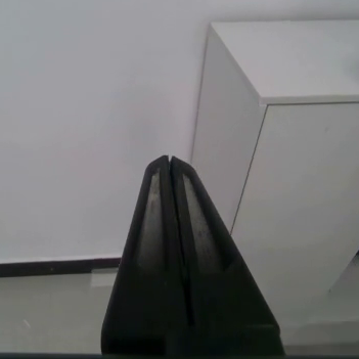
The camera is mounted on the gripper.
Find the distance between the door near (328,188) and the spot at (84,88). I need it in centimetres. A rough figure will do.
Roughly 42 centimetres.

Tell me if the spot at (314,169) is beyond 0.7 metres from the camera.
no

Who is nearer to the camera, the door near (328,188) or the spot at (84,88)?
That would be the door near (328,188).

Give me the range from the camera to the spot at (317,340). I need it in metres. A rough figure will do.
0.91 metres, roughly.

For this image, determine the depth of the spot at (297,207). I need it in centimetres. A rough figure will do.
Roughly 47 centimetres.

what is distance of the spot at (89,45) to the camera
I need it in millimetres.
It's roughly 539 millimetres from the lens.

